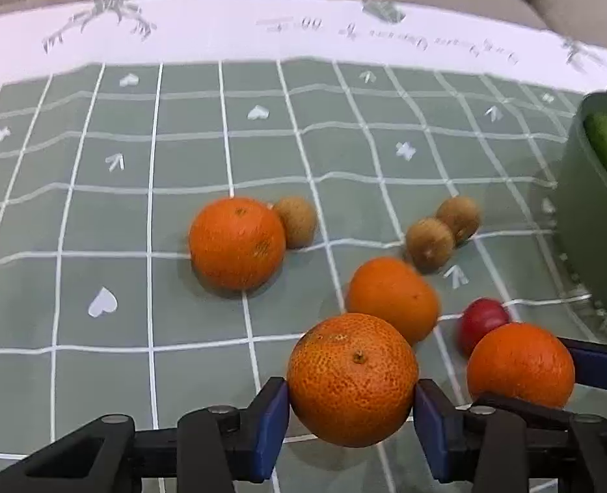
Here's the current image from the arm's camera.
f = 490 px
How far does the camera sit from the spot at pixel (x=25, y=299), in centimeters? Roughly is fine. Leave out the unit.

21

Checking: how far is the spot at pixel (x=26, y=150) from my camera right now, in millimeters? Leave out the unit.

281

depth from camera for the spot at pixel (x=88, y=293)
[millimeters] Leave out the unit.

222

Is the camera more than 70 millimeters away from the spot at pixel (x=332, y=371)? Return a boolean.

true

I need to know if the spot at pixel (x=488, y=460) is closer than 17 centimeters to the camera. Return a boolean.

true

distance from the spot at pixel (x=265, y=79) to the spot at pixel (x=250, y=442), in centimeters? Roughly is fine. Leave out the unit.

31

